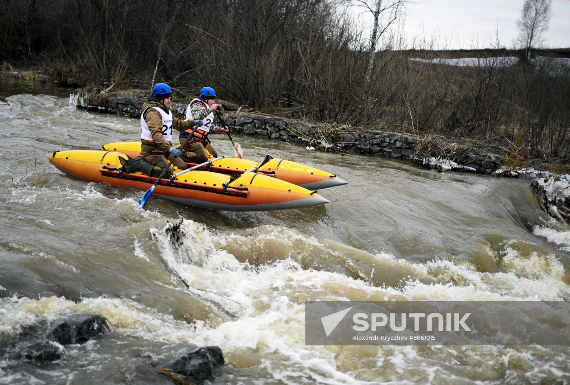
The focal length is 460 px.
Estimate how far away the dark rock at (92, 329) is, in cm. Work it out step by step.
Edge pixels: (74, 337), (108, 322)
Actual span: about 28.2 cm
Apparent span = sqrt((108 - 74)^2 + (337 - 322)^2) = 37 px
Depth = focal length * actual span / apparent span = 460 * 28.2 / 37 = 350.6 cm
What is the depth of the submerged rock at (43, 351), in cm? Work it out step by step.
Edge pixels: (22, 356), (63, 348)
Actual span: about 28.0 cm
Apparent span = sqrt((63 - 22)^2 + (356 - 348)^2) = 42 px
Depth = focal length * actual span / apparent span = 460 * 28.0 / 42 = 306.7 cm
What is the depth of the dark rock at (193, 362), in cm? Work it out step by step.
Edge pixels: (174, 372), (221, 350)
Actual span: about 36.2 cm
Apparent span = sqrt((221 - 174)^2 + (372 - 350)^2) = 52 px
Depth = focal length * actual span / apparent span = 460 * 36.2 / 52 = 320.2 cm
